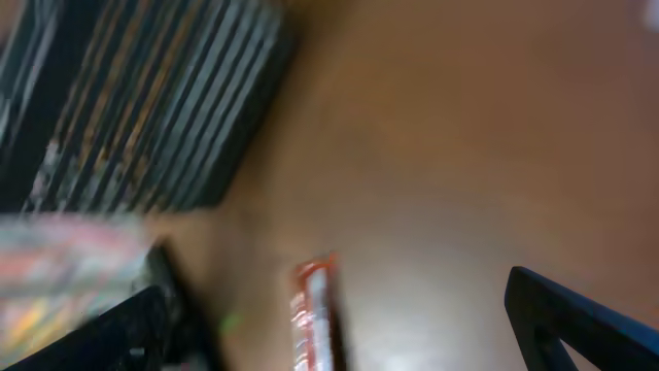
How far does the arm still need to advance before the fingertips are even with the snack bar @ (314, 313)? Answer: 0.218 metres forward.
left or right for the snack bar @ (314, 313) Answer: Left, as far as I can tell.
